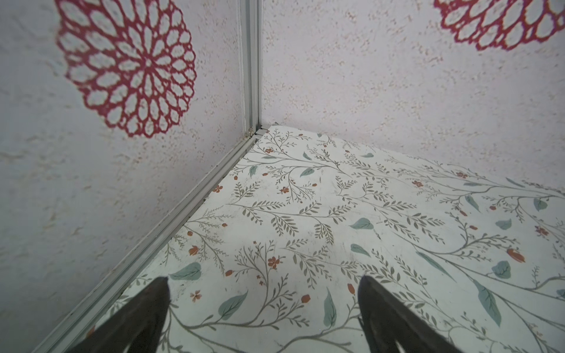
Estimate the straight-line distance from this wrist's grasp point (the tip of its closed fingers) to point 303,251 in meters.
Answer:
0.146

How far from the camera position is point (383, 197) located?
0.956 feet

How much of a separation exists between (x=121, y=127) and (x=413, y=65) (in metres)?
0.446

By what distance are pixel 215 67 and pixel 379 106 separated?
0.317m

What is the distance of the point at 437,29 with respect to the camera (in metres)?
0.297

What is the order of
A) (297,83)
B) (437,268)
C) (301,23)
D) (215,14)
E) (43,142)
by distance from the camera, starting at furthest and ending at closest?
1. (297,83)
2. (301,23)
3. (215,14)
4. (437,268)
5. (43,142)

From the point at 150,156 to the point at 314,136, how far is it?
0.305 meters

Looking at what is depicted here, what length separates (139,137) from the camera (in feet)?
0.844

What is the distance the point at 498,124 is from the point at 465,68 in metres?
0.109

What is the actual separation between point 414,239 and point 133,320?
0.287m

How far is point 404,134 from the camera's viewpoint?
0.394 m

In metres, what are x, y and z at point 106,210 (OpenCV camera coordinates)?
(-0.199, 0.041, 0.243)

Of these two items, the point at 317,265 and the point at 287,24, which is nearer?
the point at 317,265

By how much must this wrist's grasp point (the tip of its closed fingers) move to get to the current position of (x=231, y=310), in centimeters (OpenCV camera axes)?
(-3.6, 7.1, 9.4)

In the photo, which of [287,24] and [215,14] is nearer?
[215,14]

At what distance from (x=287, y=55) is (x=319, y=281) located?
0.389m

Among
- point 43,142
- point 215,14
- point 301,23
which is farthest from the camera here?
point 301,23

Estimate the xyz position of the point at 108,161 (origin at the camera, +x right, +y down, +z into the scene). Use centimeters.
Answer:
(-18.8, -1.5, 23.2)

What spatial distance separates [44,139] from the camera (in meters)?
0.179

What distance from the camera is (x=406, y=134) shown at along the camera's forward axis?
392mm

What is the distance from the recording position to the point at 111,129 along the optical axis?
226 mm

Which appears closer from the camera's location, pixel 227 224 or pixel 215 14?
pixel 227 224

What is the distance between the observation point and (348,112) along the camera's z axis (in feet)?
1.365

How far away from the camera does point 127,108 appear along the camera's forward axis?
235 mm

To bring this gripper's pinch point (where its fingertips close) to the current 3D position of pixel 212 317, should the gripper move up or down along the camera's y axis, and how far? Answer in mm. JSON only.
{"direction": "down", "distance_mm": 74}

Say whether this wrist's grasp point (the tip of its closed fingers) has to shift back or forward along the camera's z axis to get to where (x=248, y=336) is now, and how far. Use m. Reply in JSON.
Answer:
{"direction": "forward", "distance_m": 0.079}

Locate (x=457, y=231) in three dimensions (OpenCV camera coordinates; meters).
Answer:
(0.239, 0.067, 0.249)
